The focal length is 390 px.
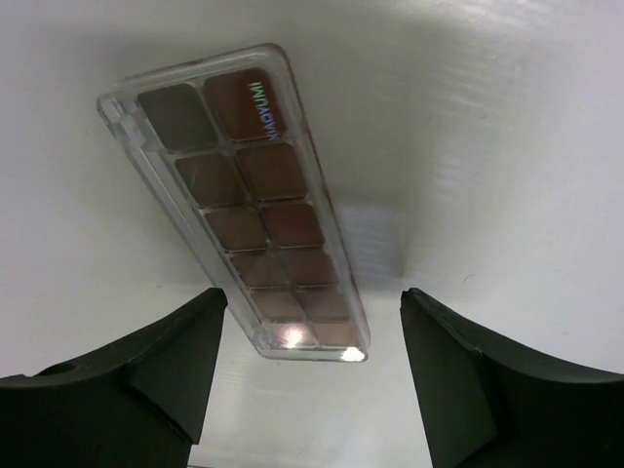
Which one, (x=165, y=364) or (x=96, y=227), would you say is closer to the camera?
(x=165, y=364)

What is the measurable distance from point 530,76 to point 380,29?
0.042 meters

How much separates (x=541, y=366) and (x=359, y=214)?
0.073 metres

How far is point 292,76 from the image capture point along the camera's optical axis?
99 millimetres

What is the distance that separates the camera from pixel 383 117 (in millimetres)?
108

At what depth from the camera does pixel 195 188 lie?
4.75 inches

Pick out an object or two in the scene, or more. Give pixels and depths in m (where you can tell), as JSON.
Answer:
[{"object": "white table", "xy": [487, 146], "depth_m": 0.113}, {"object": "long clear palette", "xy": [245, 195]}]

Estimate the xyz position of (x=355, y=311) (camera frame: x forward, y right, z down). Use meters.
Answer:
(0.158, 0.015, 0.030)

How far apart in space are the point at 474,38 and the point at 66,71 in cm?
10.6

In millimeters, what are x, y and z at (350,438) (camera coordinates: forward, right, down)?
(269, 22, 141)

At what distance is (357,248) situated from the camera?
14.3cm

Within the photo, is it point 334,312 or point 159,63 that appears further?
point 334,312

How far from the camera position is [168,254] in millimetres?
149

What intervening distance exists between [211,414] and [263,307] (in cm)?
13.5

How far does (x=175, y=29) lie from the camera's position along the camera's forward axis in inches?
3.69

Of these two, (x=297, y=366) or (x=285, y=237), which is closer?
(x=285, y=237)

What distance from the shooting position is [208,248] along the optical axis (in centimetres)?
13.9

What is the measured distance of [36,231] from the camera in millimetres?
141
